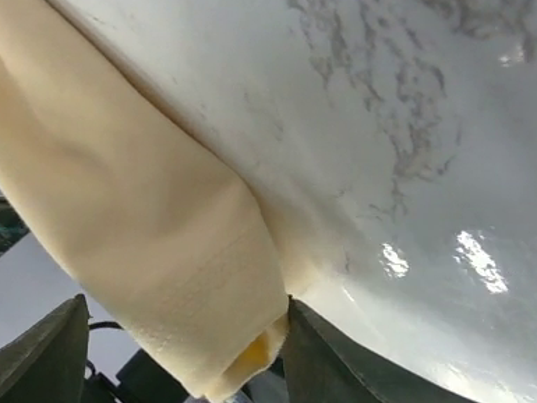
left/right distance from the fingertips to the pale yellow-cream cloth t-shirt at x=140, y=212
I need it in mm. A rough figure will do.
12 millimeters to the left.

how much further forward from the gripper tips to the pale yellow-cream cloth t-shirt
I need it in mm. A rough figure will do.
18 millimeters.

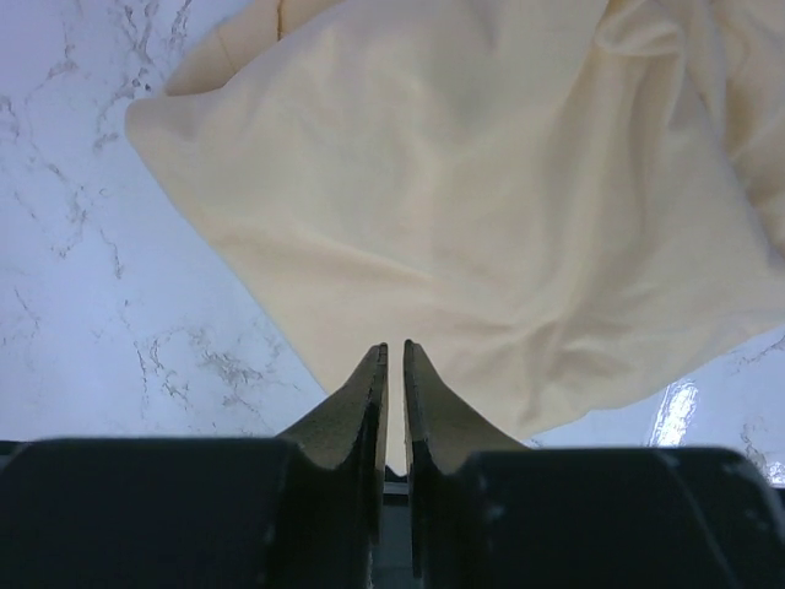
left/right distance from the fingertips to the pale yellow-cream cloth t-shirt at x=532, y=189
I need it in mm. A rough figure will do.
55 millimeters to the right.

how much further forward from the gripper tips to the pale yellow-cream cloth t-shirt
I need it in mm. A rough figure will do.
73 millimeters.

